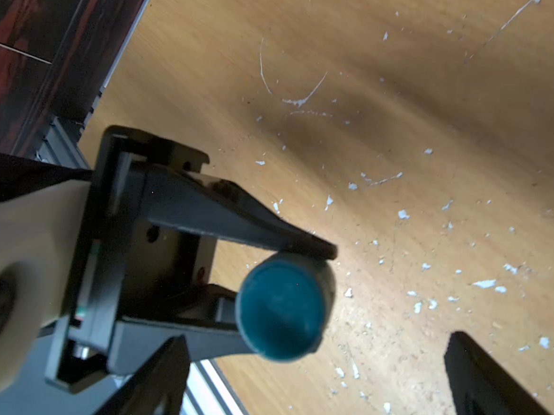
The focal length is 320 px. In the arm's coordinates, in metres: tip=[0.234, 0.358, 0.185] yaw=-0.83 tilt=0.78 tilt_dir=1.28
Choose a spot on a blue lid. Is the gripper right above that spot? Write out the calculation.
Blue lid: at (282, 314)
Spot straight below the gripper: (320, 345)
Offset right in the image ≈ -0.012 m
Offset up in the image ≈ 0.008 m
Image right, in the arm's axes = (cos(yaw), sin(yaw)) = (cos(-0.83), sin(-0.83)) = (0.675, -0.738)
Image up, in the arm's axes = (-sin(yaw), cos(yaw)) = (0.738, 0.675)
Move = offset right · image right + offset up · image up = -0.012 · (0.675, -0.738) + 0.008 · (0.738, 0.675) = (-0.002, 0.014) m
New position = tip + move = (0.234, 0.358) + (-0.002, 0.014) = (0.232, 0.372) m
Distance to move = √((-0.002)² + 0.014²) = 0.014 m
Lined up (within 0.02 m)? 0.014 < 0.02, so yes
